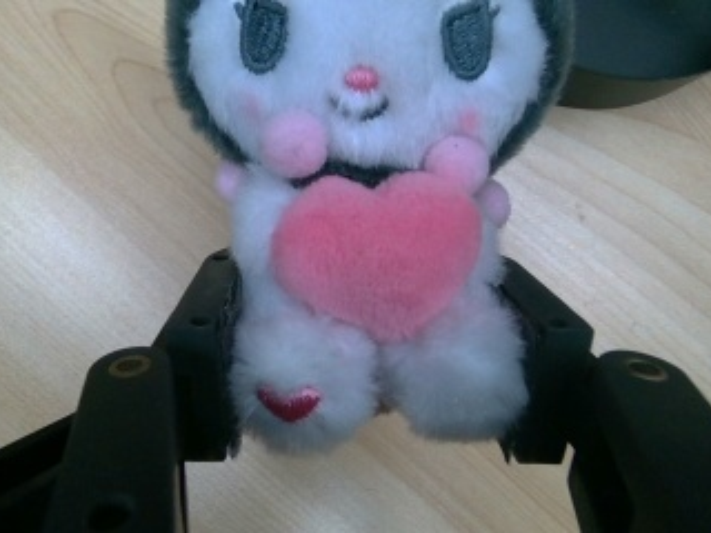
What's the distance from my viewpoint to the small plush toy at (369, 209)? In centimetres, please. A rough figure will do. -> 7 centimetres
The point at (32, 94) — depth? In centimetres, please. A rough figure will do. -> 17 centimetres
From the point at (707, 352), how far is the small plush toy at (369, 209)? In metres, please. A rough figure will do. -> 0.19 metres
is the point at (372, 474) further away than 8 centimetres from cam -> Yep
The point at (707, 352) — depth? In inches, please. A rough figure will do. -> 8 inches
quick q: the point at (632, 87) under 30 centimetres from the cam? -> Yep
